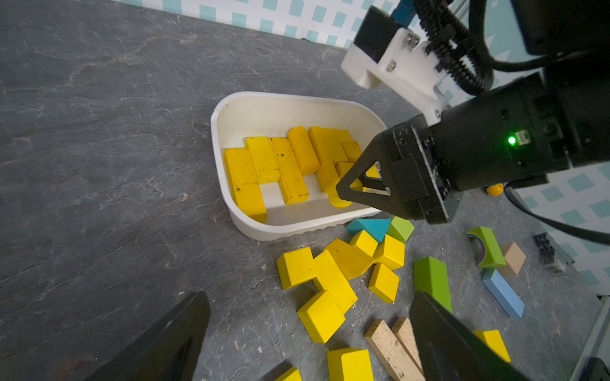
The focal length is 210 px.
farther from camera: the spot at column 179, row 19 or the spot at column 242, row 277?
spot at column 179, row 19
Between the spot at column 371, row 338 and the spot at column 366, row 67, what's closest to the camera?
spot at column 366, row 67
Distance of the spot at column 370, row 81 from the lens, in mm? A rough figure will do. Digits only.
175
